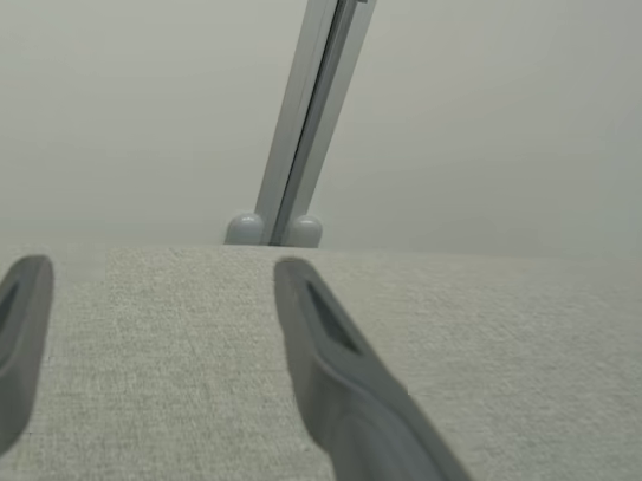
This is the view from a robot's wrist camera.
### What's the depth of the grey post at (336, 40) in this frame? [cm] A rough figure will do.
58 centimeters

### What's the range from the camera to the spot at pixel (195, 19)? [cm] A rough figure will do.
50 centimeters

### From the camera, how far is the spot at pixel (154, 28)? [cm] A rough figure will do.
49 centimeters

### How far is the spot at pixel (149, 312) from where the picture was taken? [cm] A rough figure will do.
23 centimeters

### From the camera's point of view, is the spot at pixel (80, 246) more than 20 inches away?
nope

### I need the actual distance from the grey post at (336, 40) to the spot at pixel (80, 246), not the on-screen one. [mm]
384 millimeters

